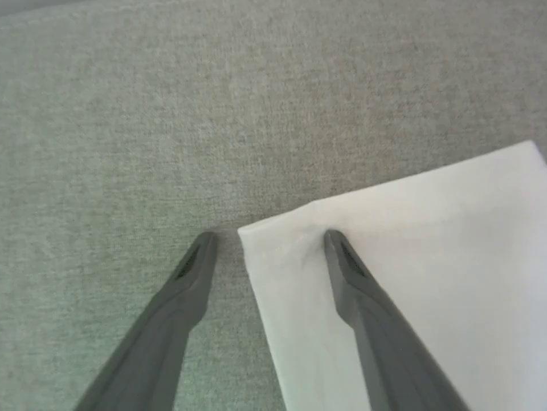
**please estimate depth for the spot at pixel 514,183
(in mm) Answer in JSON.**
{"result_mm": 104}

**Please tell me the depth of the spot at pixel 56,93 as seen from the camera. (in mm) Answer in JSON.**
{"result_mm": 118}

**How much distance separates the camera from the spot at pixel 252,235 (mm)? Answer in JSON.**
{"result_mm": 107}

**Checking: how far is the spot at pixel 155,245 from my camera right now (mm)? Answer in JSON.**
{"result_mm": 113}

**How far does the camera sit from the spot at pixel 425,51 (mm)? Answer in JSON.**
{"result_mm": 116}

